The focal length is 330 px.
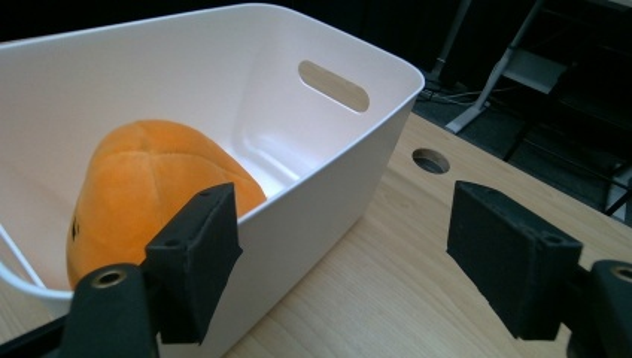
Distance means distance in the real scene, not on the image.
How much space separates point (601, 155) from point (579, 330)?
85.70 inches

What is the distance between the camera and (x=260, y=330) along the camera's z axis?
236 mm

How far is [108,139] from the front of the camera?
145mm

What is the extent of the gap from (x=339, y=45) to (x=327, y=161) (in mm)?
168

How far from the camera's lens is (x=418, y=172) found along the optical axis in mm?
391

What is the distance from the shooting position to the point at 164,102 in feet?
0.91

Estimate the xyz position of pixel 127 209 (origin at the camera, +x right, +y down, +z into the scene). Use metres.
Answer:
(-0.074, 0.012, 0.127)

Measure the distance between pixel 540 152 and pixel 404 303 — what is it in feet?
5.72

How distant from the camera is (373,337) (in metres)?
0.25

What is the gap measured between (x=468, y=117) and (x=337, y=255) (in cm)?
166.0

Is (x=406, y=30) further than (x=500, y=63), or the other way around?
(x=406, y=30)

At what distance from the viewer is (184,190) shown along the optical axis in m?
0.14

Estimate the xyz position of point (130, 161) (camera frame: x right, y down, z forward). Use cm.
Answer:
(-7.7, -0.7, 13.4)

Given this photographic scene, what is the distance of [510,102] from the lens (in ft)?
5.86

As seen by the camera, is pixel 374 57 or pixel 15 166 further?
pixel 374 57

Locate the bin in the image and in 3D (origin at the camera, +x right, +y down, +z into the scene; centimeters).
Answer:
[328, 172], at (0.6, -0.3, 15.7)

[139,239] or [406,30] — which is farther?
[406,30]

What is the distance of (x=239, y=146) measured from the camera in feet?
1.19
